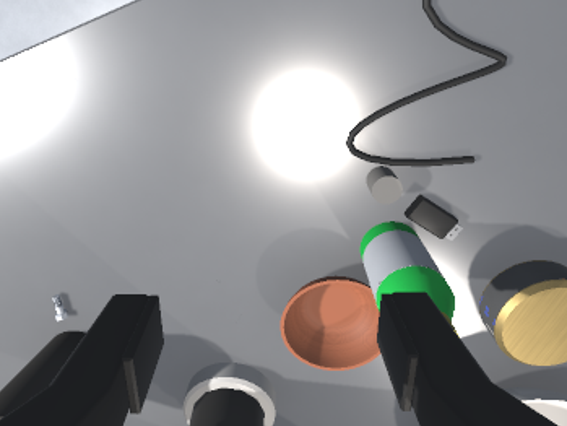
Which has the lower depth value, the cylinder at (x=384, y=184) or the bolt at (x=59, y=308)?

It's the cylinder.

The spot at (x=558, y=143): more than 16 cm from the lens or not?

Yes

What is the direct line distance between the spot at (x=156, y=25) and the spot at (x=558, y=143)?

31.0 cm

camera distance: the plug at (x=432, y=218) less than the bowl at (x=332, y=324)?

Yes

Seen from the camera, which is farther off, the can at (x=541, y=312) or the bottle at (x=403, y=265)?

That would be the can.

What's the depth of the spot at (x=169, y=130) in this frame?

29.3 cm or so.

Give me the depth of the spot at (x=156, y=25).

I'd say 25.8 cm.

